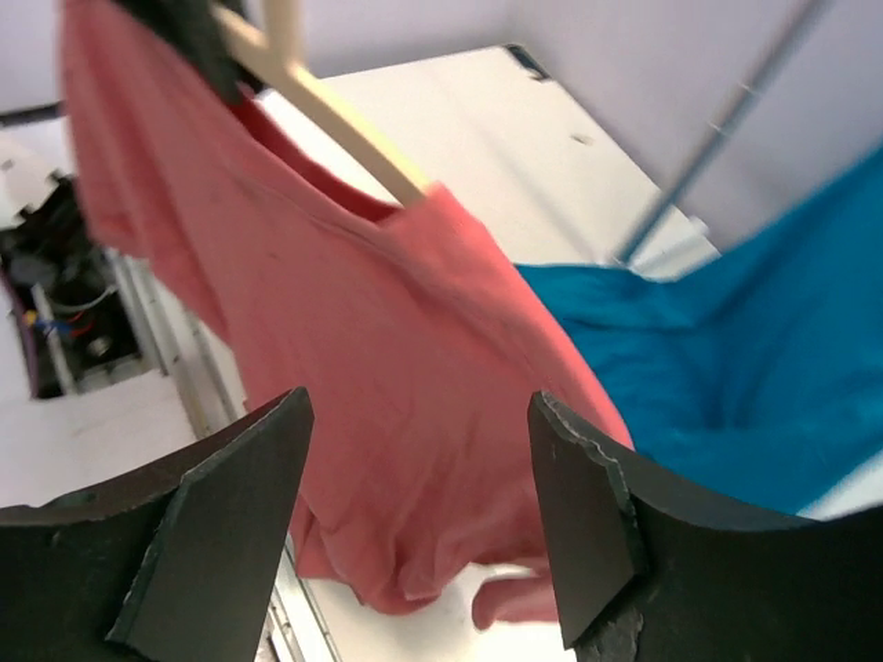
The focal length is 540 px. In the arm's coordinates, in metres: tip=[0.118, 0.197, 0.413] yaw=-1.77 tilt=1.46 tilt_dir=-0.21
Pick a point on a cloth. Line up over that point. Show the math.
Cloth: at (391, 309)
Spot straight below the gripper: (366, 586)
Offset right in the picture ≈ -0.006 m (measured in the arm's xy plane; from this camera angle, the point appears right of the landing spot)
Offset up in the picture ≈ 0.082 m
Picture right, in the arm's axes = (cos(yaw), sin(yaw)) = (cos(-1.77), sin(-1.77)) = (-0.198, -0.980)
Picture up, in the arm's axes = (-sin(yaw), cos(yaw)) = (0.980, -0.198)
Move = offset right × picture right + offset up × picture up = -0.006 × (-0.198, -0.980) + 0.082 × (0.980, -0.198) = (0.082, -0.010) m
New position = tip + move = (0.118, 0.197) + (0.082, -0.010) = (0.200, 0.187) m
Length of the move = √(0.082² + (-0.010)²) = 0.083 m
Lined up to begin with (within 0.02 m)? 0.083 ≥ 0.02, so no
